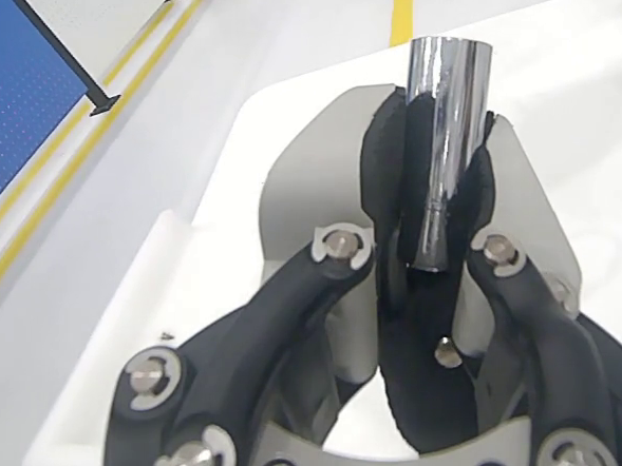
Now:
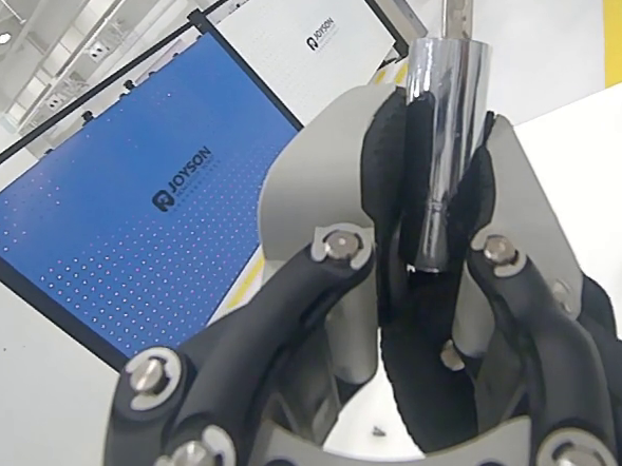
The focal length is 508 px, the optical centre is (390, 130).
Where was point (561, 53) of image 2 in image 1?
[354, 12]
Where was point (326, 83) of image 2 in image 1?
[101, 9]
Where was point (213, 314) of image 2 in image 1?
out of view
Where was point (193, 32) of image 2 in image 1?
out of view
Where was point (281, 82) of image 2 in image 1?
[44, 0]
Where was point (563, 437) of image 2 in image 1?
on the gripper
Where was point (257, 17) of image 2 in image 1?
out of view
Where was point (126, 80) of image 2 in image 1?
out of view
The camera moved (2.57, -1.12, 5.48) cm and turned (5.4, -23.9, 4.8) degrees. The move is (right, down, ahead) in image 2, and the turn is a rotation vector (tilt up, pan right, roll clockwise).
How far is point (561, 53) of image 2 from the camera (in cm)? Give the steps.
Same point in image 1: (354, 12)
Lens distortion: small
Without the rotation = (354, 12) rotated by (-5.4, 23.9, -4.8) degrees = (563, 51)
Shift in x = 563 − 561 = 2 px, too small to triangulate
Estimated depth ≈ 235.9 cm
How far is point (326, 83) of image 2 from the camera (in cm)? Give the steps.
Same point in image 1: (101, 9)
Lens distortion: small
Without the rotation = (101, 9) rotated by (-5.4, 23.9, -4.8) degrees = (335, 84)
Shift in x = 335 − 326 = 9 px, too small to triangulate
Estimated depth ≈ 336.9 cm
